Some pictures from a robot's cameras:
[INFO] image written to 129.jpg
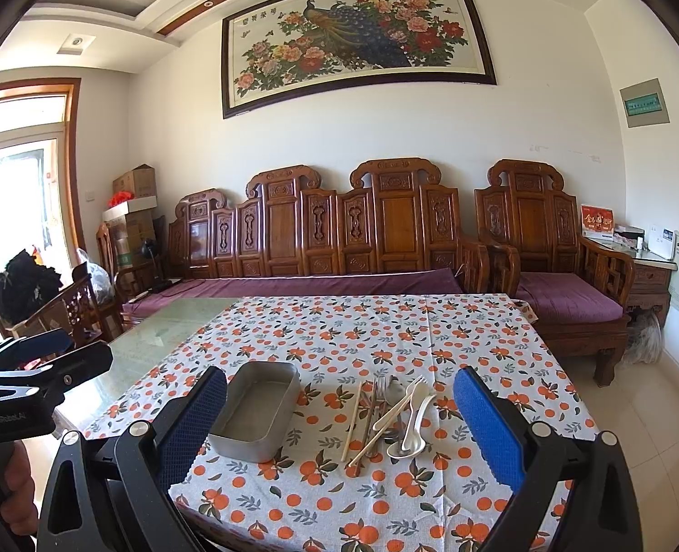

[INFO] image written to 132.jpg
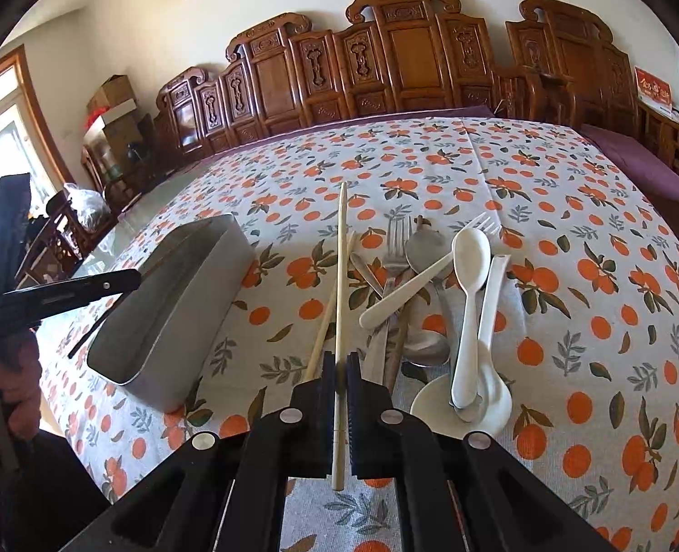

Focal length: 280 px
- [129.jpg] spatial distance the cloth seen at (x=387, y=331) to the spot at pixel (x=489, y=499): 0.50 m
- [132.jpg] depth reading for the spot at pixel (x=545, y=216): 0.24 m
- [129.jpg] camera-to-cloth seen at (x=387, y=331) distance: 0.71 m
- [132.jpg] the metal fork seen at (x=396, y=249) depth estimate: 0.26 m
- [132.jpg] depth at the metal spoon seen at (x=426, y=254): 0.24 m
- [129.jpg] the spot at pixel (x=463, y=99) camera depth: 1.31 m
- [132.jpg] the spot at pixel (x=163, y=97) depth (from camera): 1.36 m
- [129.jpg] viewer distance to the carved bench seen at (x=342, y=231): 1.62 m
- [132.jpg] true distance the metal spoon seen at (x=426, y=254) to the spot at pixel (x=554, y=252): 0.13 m
